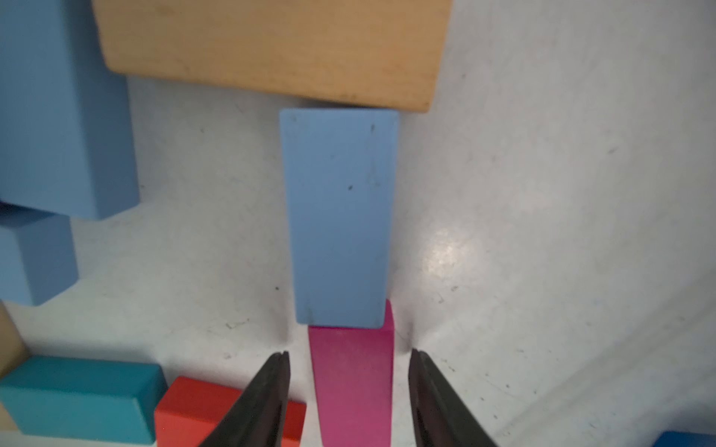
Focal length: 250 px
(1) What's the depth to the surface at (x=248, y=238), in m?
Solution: 0.087 metres, roughly.
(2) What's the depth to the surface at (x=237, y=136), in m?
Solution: 0.075 metres, roughly.
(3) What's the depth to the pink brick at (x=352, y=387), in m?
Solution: 0.085 metres, roughly.
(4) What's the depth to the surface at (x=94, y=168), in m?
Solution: 0.066 metres, roughly.
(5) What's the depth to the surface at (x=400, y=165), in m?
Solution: 0.077 metres, roughly.
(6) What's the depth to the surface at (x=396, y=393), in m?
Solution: 0.111 metres, roughly.
